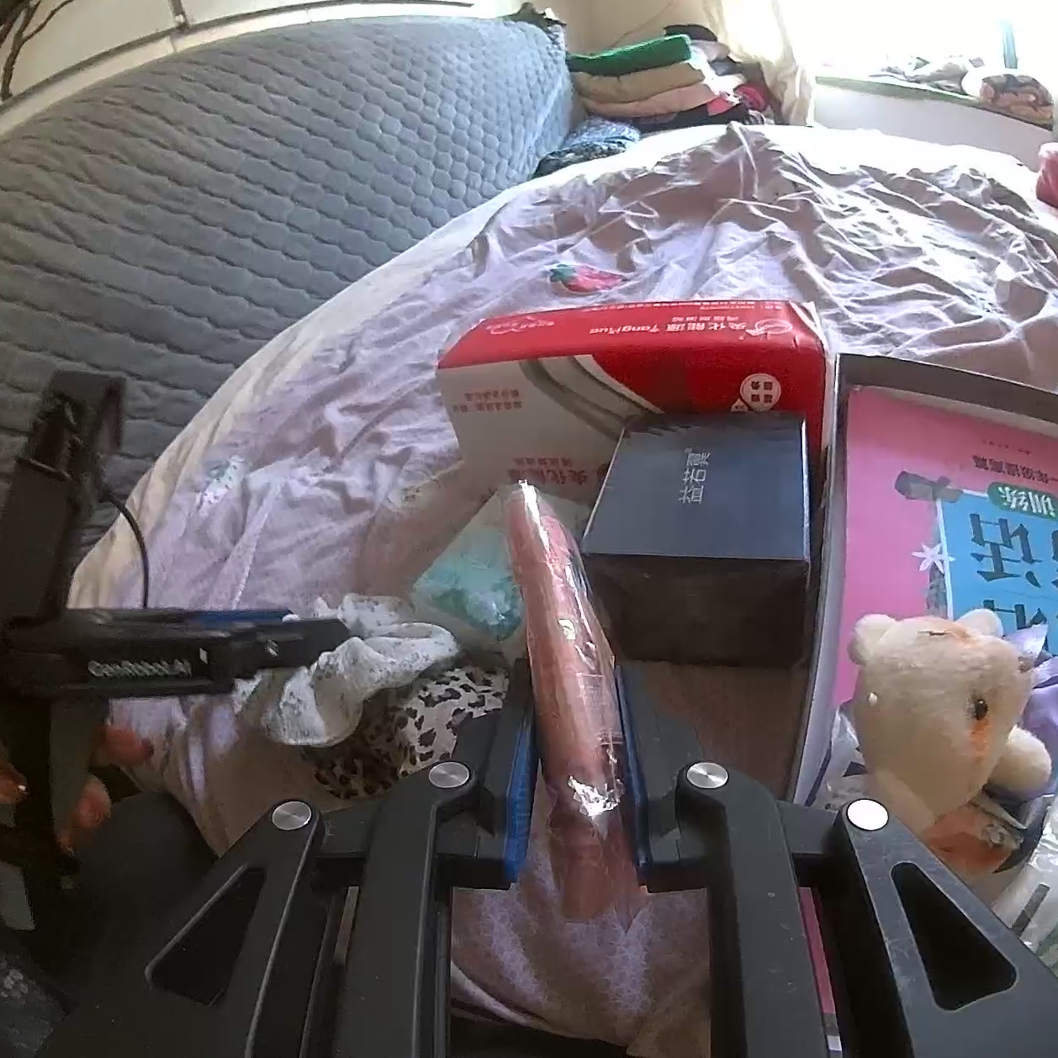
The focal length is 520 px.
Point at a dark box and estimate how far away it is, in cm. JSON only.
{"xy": [698, 528], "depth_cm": 16.0}
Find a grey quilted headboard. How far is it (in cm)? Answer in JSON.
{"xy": [258, 213], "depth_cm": 51.2}
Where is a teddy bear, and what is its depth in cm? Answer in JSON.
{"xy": [940, 691], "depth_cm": 10.0}
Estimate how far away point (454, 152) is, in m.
0.84
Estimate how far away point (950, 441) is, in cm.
22.1
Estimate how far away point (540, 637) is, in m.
0.10
